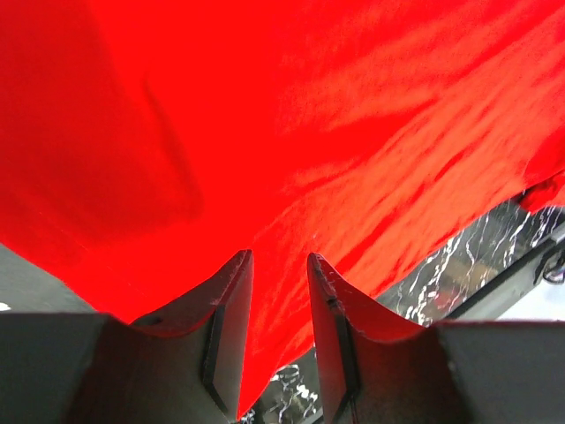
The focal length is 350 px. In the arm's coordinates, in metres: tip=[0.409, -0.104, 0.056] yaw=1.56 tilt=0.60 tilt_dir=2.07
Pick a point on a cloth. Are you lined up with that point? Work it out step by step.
Cloth: at (179, 134)
Where the gripper would land if it went straight down: (237, 212)
Error right in the image ≈ -0.024 m
Error up in the image ≈ 0.047 m
Image right, in the arm's axes = (cos(yaw), sin(yaw)) = (cos(1.56), sin(1.56)) = (0.011, 1.000)
Image up, in the arm's axes = (-sin(yaw), cos(yaw)) = (-1.000, 0.011)
Move = error right · image right + error up · image up = -0.024 · (0.011, 1.000) + 0.047 · (-1.000, 0.011) = (-0.047, -0.023) m
New position = tip + move = (0.409, -0.104) + (-0.047, -0.023) = (0.362, -0.127) m
Length of the move = √((-0.047)² + (-0.023)²) = 0.052 m
Lined up (within 0.02 m)? 0.052 ≥ 0.02, so no
